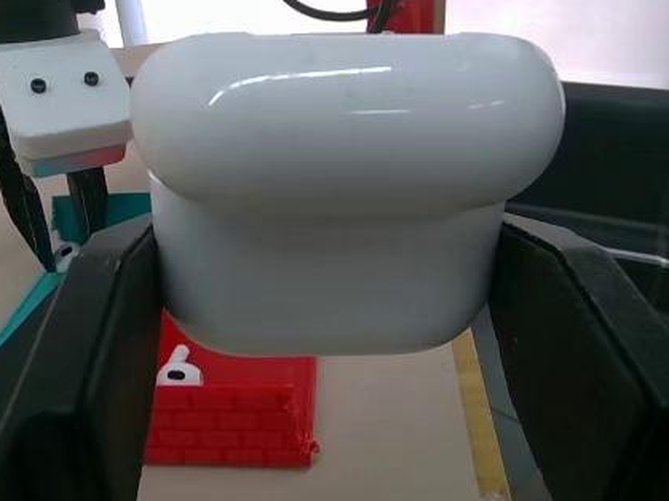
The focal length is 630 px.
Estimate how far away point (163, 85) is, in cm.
7.5
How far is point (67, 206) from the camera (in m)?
0.329
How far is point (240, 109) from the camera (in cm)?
7.3
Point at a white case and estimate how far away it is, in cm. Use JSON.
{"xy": [345, 190], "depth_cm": 7.6}
